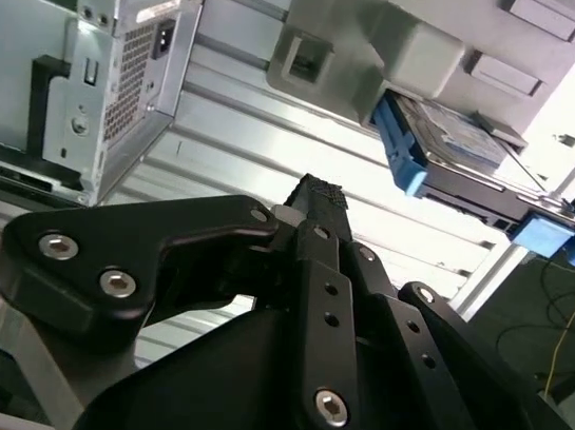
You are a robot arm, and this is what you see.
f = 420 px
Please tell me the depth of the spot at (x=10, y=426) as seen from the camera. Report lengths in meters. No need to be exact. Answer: approx. 0.93 meters
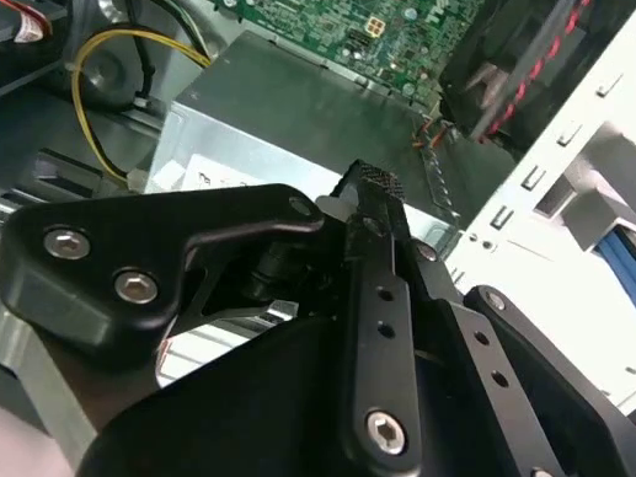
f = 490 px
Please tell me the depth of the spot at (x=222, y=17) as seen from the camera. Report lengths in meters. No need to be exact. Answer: approx. 0.33 meters
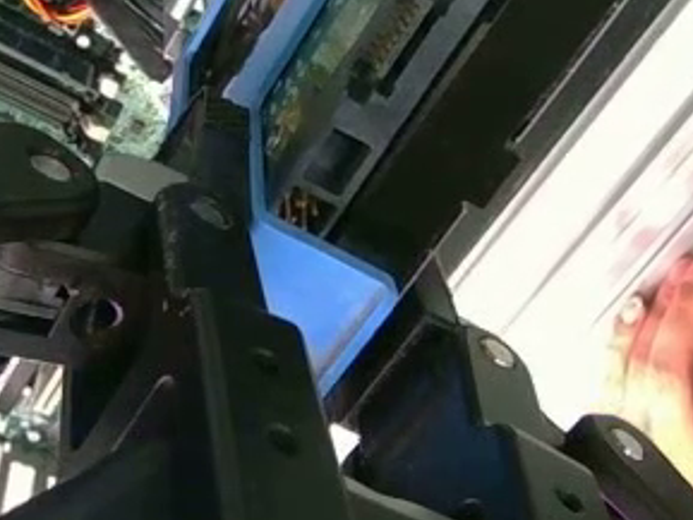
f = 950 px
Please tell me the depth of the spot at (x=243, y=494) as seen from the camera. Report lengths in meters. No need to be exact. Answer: approx. 0.08 meters
